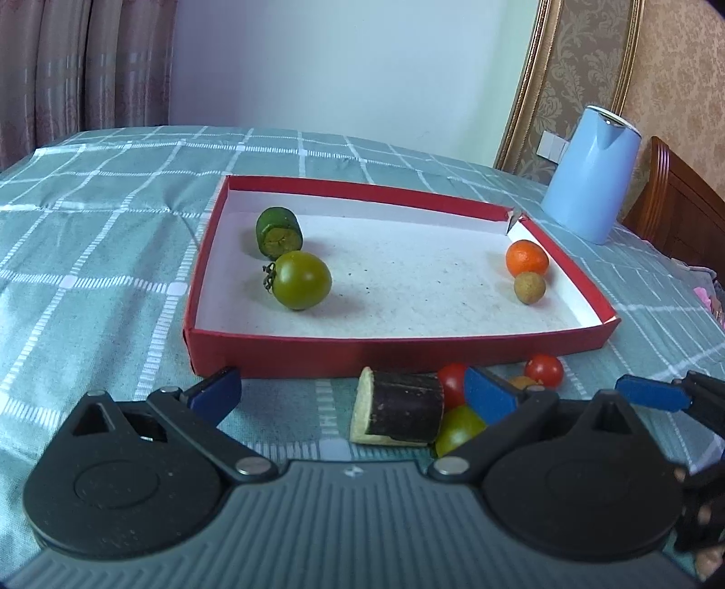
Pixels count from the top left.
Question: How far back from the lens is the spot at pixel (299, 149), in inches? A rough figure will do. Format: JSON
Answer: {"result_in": 18}

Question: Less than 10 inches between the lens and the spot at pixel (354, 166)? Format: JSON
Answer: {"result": false}

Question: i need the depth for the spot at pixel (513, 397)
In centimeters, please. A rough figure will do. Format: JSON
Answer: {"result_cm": 10}

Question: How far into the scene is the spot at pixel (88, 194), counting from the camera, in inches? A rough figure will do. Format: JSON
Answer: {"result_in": 11}

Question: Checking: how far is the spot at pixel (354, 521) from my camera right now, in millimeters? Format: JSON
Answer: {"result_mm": 46}

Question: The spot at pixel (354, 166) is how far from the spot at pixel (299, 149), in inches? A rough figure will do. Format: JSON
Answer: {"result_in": 3}

